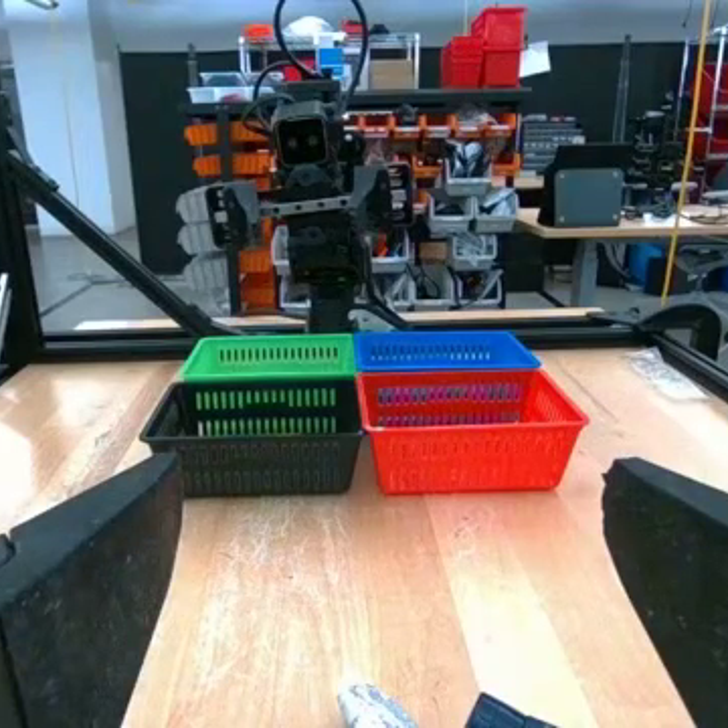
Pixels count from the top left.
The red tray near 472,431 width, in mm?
I'd put it at 142mm.
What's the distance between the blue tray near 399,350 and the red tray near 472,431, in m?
About 0.188m apart.
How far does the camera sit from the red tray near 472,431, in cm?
Approximately 43.0cm.
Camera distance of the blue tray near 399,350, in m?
Maybe 0.607m.
